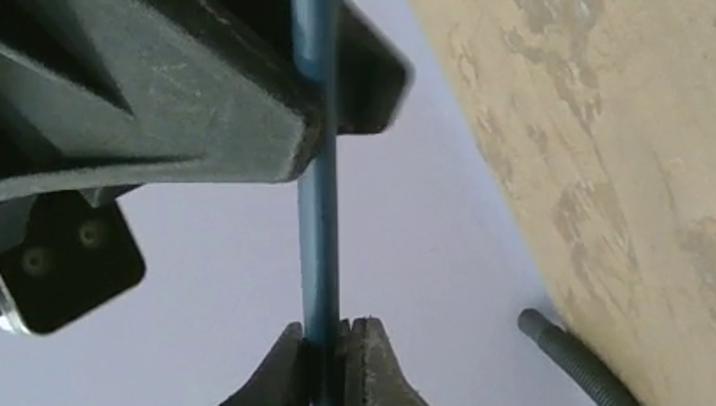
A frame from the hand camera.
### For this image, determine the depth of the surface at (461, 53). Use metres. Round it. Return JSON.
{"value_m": 0.61}

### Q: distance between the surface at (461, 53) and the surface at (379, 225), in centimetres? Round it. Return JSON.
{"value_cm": 17}

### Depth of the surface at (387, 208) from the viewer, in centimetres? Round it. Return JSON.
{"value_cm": 67}

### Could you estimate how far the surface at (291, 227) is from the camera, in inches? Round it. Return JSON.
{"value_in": 26}

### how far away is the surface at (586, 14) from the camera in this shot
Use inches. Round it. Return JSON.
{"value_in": 17}

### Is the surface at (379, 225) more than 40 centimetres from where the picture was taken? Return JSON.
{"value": true}

